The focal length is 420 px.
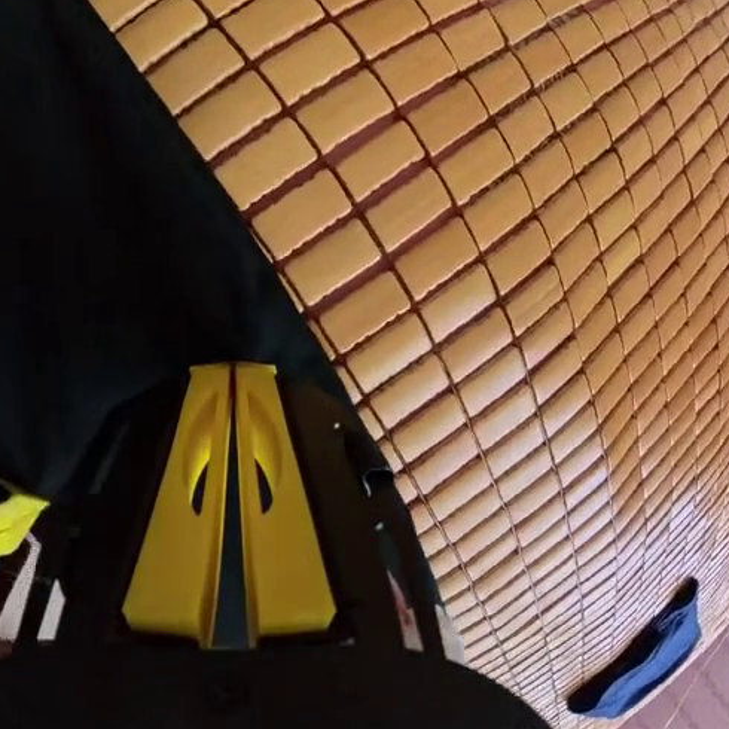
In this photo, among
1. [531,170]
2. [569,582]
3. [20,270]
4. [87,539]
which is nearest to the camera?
[87,539]

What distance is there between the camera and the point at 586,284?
0.26m

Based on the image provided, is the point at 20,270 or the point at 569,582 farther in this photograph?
the point at 569,582

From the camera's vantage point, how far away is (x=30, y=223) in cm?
13.2

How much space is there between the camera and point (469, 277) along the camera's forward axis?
218 mm

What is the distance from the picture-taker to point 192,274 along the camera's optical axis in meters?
0.17

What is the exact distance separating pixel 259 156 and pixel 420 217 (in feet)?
0.27

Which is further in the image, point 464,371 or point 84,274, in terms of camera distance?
point 464,371

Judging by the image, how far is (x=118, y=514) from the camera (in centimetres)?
6.4

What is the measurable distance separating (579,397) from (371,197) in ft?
0.64

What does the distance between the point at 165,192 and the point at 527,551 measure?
0.34m

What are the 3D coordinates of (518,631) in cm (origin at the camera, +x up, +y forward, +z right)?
(-24.2, 34.7, 16.1)

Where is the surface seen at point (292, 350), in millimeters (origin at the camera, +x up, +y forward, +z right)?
(7, 191, -33)

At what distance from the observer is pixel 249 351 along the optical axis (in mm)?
183

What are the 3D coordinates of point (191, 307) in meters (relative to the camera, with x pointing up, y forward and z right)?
(0.025, 0.169, -0.074)

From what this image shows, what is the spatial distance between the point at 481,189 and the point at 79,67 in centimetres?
19.9

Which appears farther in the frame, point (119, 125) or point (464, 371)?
point (464, 371)

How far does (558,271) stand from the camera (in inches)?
9.48

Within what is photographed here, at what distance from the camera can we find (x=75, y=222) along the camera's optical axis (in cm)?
14.0

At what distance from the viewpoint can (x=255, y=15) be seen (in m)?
0.15

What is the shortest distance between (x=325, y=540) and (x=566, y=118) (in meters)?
0.26

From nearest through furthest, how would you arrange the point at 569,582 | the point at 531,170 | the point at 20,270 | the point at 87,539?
1. the point at 87,539
2. the point at 20,270
3. the point at 531,170
4. the point at 569,582

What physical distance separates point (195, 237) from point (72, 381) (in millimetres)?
88
